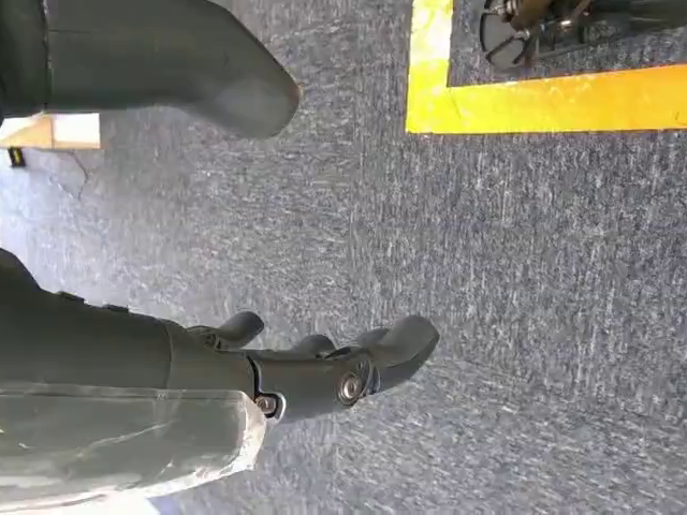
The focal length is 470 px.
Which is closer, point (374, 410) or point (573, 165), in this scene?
point (573, 165)

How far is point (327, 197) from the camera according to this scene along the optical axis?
73.1 cm

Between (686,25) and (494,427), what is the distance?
467 millimetres

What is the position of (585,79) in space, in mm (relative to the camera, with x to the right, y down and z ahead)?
(245, -181, 492)

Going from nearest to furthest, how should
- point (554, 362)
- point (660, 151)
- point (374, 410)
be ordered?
1. point (660, 151)
2. point (554, 362)
3. point (374, 410)

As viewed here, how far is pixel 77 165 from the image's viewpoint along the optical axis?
1354mm

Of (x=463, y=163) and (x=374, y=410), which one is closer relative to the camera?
(x=463, y=163)

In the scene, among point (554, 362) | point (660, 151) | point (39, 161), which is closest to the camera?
point (660, 151)

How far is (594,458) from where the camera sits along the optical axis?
52.8 centimetres

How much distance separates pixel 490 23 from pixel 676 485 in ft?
1.70

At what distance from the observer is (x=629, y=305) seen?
0.49 metres

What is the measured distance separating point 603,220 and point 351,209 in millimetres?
331

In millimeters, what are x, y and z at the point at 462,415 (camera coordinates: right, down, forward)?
(156, 210, 626)

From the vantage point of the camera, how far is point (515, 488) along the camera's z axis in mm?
589

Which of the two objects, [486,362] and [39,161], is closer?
[486,362]

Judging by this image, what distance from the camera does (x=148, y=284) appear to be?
1158mm

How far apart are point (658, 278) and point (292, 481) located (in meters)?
0.69

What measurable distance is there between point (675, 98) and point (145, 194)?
103.7 cm

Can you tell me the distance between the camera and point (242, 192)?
0.87 m

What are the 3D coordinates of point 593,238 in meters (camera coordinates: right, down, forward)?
(0.259, -0.020, 0.504)

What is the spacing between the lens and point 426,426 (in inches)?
26.16

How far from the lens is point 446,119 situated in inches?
23.27

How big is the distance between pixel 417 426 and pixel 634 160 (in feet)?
1.42
